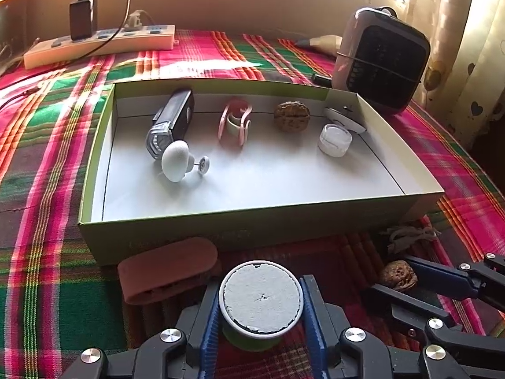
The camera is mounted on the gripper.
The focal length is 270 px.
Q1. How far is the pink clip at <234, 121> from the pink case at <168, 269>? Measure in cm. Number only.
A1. 14

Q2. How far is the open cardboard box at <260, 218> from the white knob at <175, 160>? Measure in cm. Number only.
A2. 7

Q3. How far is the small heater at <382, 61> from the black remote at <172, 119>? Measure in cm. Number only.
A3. 26

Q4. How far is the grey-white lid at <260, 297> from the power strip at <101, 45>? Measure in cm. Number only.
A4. 40

